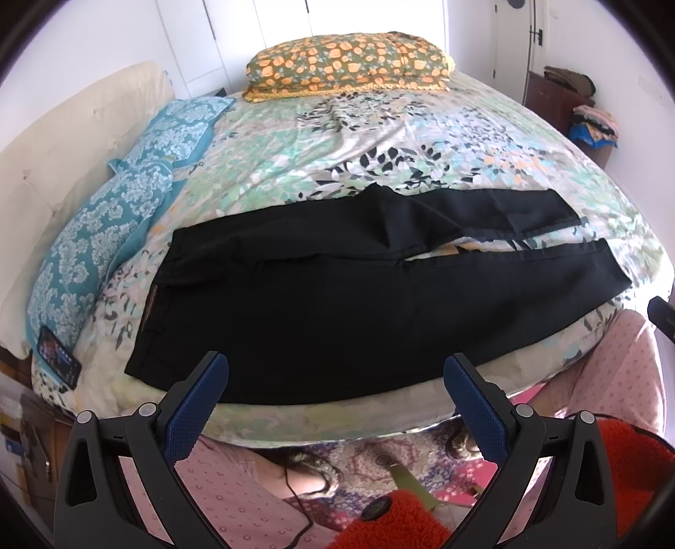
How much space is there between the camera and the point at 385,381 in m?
0.29

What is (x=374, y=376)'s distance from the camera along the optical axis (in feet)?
0.97

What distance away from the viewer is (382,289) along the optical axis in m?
0.36

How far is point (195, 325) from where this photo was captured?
37.0 centimetres

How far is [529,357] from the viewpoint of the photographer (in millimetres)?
271

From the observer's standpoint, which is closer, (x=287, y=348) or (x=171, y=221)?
(x=287, y=348)

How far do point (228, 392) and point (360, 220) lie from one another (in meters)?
0.34

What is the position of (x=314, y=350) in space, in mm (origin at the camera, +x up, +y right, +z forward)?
(-91, -25, 326)

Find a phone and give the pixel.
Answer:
(58,362)

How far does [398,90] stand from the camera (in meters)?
0.90

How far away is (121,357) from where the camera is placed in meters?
0.36

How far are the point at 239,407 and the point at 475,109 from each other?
1.14 m

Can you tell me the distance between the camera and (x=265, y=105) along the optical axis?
1.02 meters

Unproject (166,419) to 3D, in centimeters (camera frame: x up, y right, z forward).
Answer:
(-4.4, -5.3, 6.0)

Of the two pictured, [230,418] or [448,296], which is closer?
[230,418]

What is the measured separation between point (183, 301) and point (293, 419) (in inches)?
11.00

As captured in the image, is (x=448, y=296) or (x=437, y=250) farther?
(x=437, y=250)

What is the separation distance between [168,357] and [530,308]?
21.97 inches
